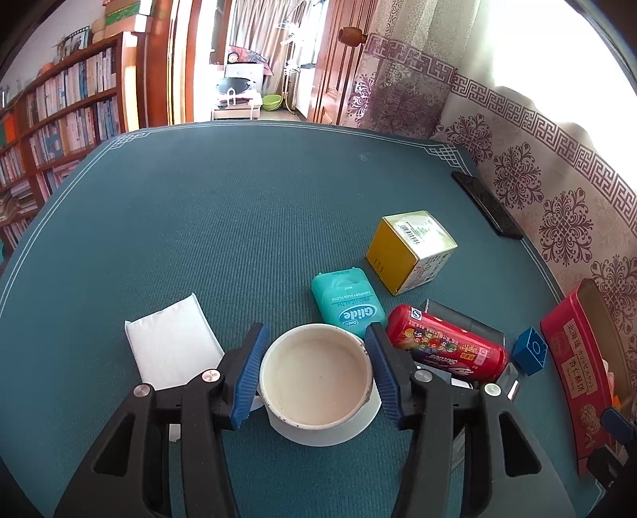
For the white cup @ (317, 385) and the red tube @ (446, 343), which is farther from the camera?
The red tube is deeper.
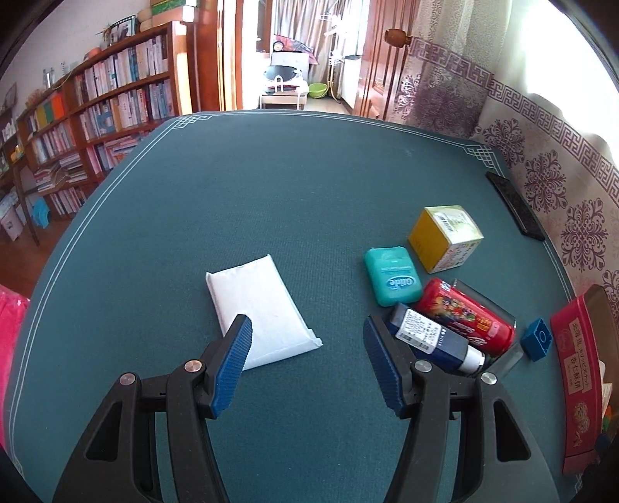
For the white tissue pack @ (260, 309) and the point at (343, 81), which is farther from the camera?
The point at (343, 81) is deeper.
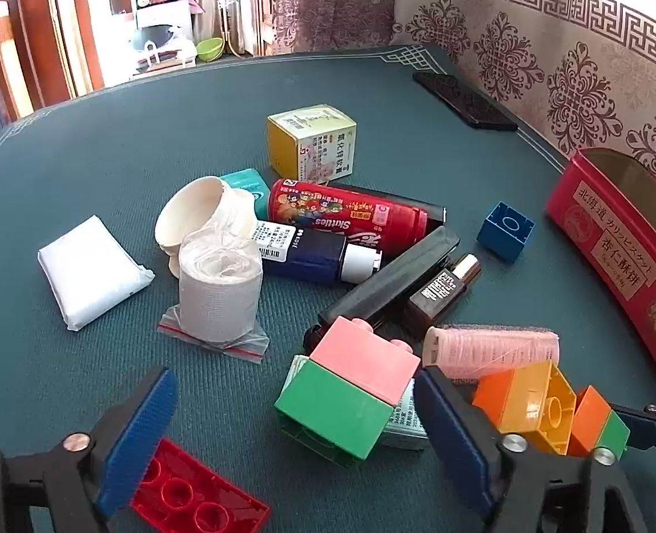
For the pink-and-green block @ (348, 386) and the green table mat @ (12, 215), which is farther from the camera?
The green table mat is deeper.
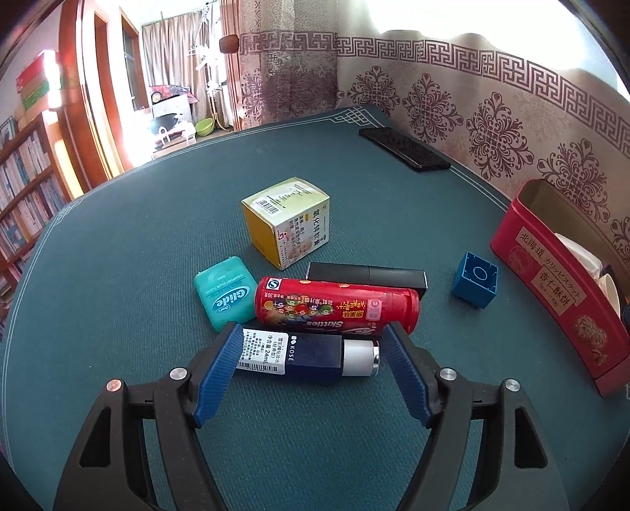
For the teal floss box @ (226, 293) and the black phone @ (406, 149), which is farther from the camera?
The black phone is deeper.
